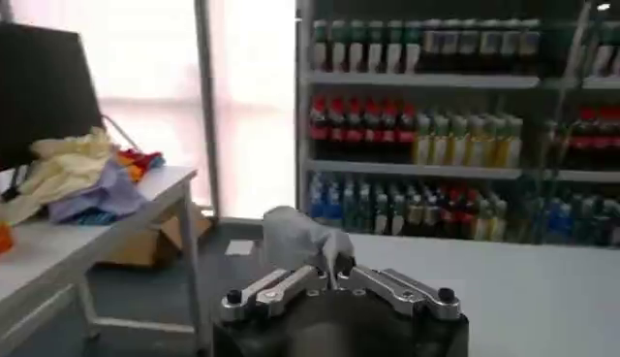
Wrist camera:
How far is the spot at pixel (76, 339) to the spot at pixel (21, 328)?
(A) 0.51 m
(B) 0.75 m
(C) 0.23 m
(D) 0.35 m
(D) 0.35 m
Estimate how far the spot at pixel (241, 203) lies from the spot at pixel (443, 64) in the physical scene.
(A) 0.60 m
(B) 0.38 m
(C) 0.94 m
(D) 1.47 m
(D) 1.47 m
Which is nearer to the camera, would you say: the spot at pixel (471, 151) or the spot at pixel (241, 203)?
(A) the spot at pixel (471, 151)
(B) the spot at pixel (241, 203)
(A) the spot at pixel (471, 151)
